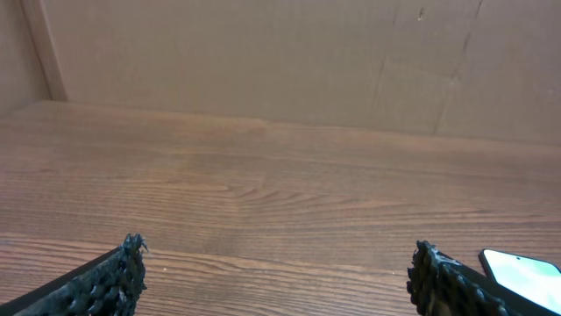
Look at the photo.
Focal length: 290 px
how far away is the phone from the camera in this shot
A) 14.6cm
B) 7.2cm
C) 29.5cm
C
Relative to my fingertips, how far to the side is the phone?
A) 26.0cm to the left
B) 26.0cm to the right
B
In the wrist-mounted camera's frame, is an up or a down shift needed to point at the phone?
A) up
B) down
B
